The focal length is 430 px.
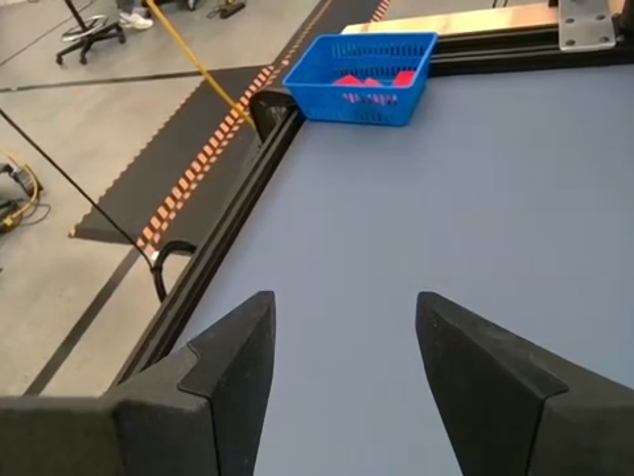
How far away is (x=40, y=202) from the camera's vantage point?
2275mm

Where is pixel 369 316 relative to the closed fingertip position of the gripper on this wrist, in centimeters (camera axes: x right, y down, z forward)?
(3.2, 4.0, 21.6)

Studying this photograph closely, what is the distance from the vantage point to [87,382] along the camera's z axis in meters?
1.389

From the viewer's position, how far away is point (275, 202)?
443 millimetres

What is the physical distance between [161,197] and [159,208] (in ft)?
0.244

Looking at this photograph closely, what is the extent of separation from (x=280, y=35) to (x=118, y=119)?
1.246 meters

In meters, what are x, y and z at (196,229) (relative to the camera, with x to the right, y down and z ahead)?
(-0.505, -0.036, 1.766)

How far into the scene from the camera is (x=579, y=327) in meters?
0.282

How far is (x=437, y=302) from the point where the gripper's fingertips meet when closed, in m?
0.024

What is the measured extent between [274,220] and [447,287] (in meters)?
0.182

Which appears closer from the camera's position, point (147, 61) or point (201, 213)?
point (201, 213)

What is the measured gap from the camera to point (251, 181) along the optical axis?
0.456 m

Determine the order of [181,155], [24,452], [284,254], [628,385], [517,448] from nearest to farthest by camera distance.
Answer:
1. [24,452]
2. [517,448]
3. [628,385]
4. [284,254]
5. [181,155]

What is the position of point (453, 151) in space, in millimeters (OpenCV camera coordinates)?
(135, -86, 427)

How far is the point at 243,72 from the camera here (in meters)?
2.726

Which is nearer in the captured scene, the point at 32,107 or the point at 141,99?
the point at 141,99

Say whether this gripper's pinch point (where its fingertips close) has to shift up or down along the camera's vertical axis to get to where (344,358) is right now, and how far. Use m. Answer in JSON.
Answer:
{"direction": "down", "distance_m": 0.067}

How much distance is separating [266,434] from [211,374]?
0.246 m

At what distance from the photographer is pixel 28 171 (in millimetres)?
2435

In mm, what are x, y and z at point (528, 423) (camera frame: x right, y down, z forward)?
(30, 27, 61)

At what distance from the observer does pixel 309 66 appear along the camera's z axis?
0.525 m

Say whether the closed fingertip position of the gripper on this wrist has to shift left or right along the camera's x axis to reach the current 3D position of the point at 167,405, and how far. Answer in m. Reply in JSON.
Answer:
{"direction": "left", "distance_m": 0.027}

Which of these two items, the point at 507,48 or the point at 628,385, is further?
the point at 507,48

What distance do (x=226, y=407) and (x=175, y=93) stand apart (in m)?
3.025

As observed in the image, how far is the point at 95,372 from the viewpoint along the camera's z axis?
1.409 m

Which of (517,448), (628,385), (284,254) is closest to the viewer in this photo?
(517,448)
